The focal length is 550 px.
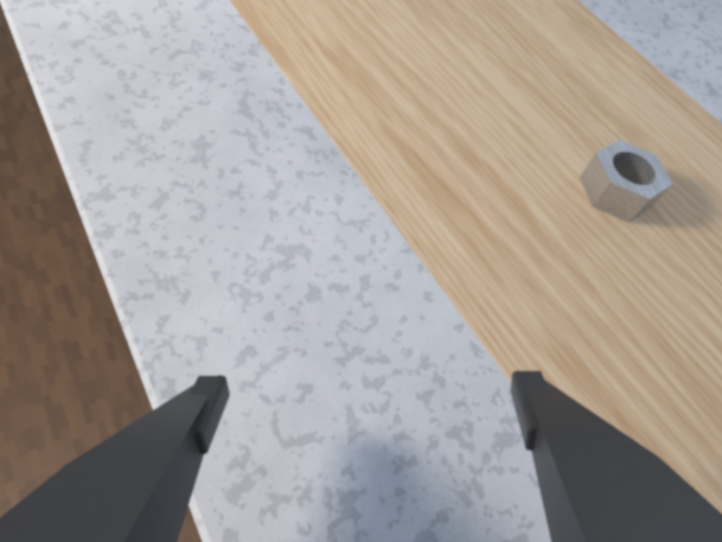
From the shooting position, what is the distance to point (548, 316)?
21.1 cm

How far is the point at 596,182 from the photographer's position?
0.24 meters

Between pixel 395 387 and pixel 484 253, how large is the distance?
0.237 ft

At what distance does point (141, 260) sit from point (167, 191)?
3.3 centimetres

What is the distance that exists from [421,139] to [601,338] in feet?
0.39

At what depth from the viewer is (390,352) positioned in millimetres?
192

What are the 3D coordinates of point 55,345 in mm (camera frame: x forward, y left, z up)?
(995, 539, -132)

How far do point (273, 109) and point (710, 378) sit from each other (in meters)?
0.22

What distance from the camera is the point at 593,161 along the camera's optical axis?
0.812 feet

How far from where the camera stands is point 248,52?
10.71 inches

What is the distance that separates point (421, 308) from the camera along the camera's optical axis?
0.671 ft

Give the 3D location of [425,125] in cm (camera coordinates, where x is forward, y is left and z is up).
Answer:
(26.3, -3.1, 7.0)

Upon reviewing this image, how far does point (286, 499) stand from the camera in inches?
6.34

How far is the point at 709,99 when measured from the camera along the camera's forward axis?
317mm

